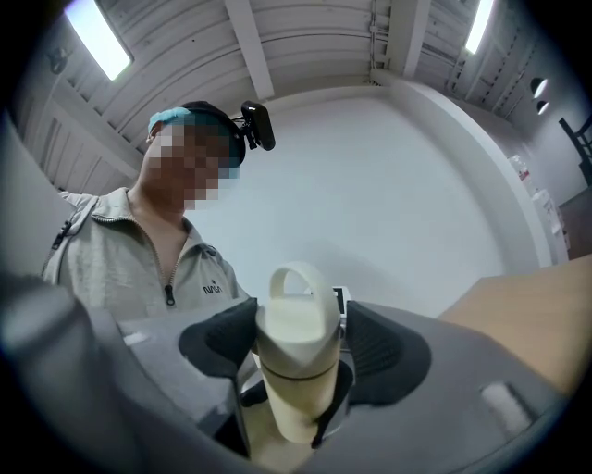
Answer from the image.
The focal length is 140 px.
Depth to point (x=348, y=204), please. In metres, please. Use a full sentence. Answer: From the lens, point (x=348, y=204) is about 0.688 metres away.
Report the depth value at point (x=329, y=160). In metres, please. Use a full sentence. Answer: The z-distance from the camera to point (x=329, y=160) is 0.788 metres.
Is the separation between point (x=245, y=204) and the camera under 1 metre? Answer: yes
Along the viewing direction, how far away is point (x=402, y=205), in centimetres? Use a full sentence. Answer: Point (x=402, y=205) sits 64.6 centimetres from the camera.
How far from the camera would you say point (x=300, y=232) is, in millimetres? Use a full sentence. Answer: Along the camera's viewing axis, point (x=300, y=232) is 674 millimetres out.
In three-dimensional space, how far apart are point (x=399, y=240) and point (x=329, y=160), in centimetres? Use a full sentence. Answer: The segment joining point (x=399, y=240) and point (x=329, y=160) has a length of 59.0 centimetres.
